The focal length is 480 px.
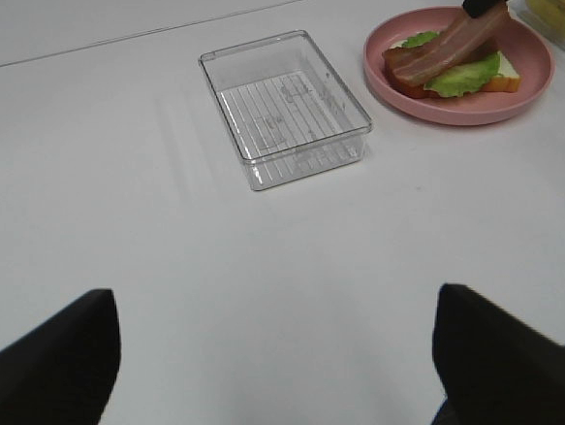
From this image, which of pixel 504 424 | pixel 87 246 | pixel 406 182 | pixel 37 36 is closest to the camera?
pixel 504 424

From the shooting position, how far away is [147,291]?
1.342 feet

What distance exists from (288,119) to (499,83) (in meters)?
0.238

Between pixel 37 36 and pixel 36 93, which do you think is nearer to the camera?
pixel 36 93

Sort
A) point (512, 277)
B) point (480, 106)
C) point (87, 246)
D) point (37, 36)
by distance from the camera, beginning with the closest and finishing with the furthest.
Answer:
point (512, 277), point (87, 246), point (480, 106), point (37, 36)

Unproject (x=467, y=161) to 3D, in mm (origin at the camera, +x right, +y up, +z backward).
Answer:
(187, 52, -487)

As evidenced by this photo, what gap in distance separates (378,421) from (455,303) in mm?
260

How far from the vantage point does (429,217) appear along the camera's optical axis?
0.445 m

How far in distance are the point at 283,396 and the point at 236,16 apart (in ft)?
1.769

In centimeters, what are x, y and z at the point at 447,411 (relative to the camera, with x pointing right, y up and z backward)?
(11.4, -13.8, -34.1)

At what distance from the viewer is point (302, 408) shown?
345 mm

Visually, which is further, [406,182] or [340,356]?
[406,182]

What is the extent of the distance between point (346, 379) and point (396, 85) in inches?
13.37

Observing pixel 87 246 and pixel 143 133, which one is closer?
pixel 87 246

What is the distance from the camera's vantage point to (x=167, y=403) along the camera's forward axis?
351 millimetres

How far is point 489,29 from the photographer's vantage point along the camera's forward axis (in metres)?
0.489

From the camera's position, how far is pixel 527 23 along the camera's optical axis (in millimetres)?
637

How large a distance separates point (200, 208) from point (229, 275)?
0.084 metres

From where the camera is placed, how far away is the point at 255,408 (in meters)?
0.347

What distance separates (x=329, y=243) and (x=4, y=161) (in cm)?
36.5

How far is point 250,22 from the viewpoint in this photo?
0.674m

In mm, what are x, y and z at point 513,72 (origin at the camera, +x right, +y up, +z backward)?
(257, 156, -535)

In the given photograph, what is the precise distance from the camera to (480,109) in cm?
52.7
